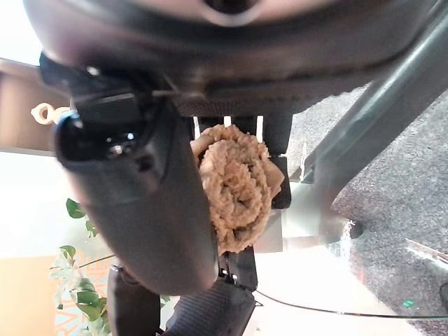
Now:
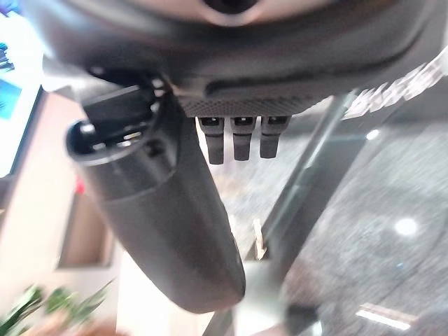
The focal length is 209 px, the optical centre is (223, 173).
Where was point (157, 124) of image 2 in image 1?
on the gripper
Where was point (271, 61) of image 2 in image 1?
on the gripper
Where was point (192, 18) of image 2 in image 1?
on the gripper
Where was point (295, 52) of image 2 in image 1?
on the gripper
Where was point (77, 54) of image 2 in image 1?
on the gripper
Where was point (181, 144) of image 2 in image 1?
on the gripper
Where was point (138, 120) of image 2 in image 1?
on the gripper
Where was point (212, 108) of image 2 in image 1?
on the gripper
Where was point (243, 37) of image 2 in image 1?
on the gripper
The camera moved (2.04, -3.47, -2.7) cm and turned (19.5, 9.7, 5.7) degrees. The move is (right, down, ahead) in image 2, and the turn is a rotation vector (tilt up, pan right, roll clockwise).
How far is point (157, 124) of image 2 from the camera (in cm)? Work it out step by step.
Match in image 1: it moves with the camera, so can't triangulate
Depth by eye ≈ 6.0 cm
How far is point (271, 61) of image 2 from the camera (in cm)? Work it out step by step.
Match in image 1: it moves with the camera, so can't triangulate
Depth by eye ≈ 5.0 cm
